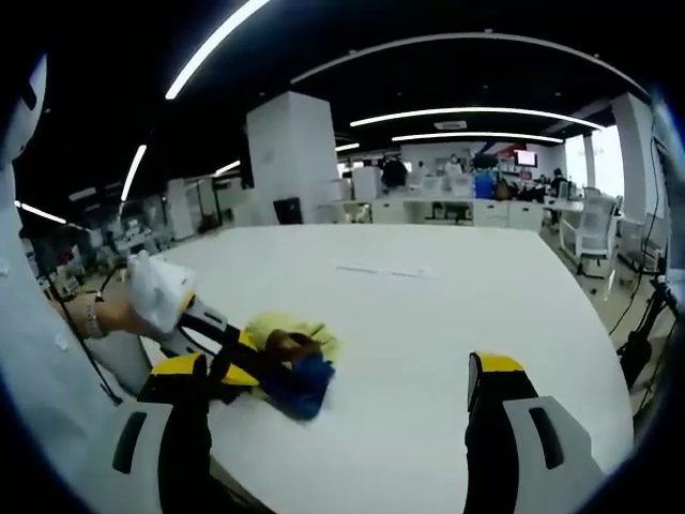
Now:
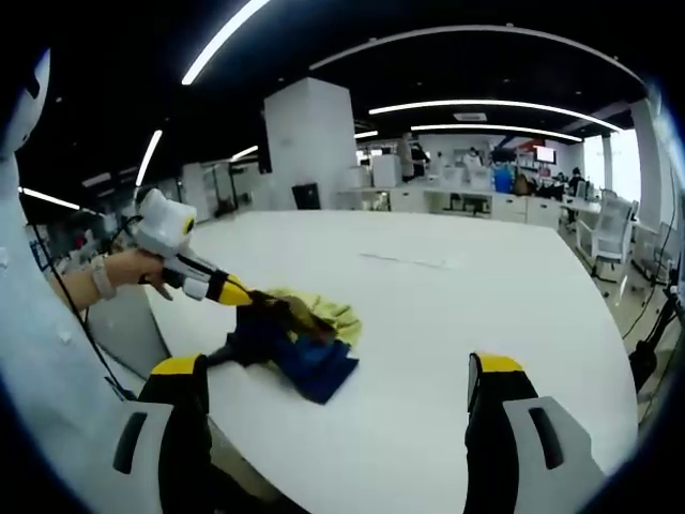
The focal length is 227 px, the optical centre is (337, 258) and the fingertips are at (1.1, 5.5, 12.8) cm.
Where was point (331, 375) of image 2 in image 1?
[314, 392]
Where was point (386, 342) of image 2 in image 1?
[366, 357]
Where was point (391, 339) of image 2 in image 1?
[370, 354]
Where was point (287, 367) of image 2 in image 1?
[270, 386]
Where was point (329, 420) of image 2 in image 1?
[316, 435]
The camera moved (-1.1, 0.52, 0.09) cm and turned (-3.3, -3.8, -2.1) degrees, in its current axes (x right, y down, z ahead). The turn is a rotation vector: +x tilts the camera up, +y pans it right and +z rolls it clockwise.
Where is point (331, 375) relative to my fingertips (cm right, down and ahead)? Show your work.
In image 1: (314, 392)
Lens distortion: too large to triangulate
Depth by eye ~ 26.7 cm
Right of the camera ~ -0.8 cm
Down from the camera ~ 15.2 cm
From the fingertips = (right, down, depth) - fingertips = (-0.8, 15.2, 26.7) - (1.1, 5.5, 12.8) = (-1.9, 9.7, 13.9) cm
Would closing now pinch that exact spot? no
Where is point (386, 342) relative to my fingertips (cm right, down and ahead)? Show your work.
In image 1: (366, 357)
Lens distortion: small
Corrected for the turn = (366, 357) rotated by (3.3, 3.8, 2.1) degrees = (377, 344)
Shift in x = 377 - 386 = -9 px, too small to triangulate
Depth by eye ~ 33.8 cm
Right of the camera ~ 7.9 cm
Down from the camera ~ 13.4 cm
From the fingertips = (right, down, depth) - fingertips = (7.9, 13.4, 33.8) - (1.1, 5.5, 12.8) = (6.8, 7.9, 21.0) cm
Would closing now pinch that exact spot? no
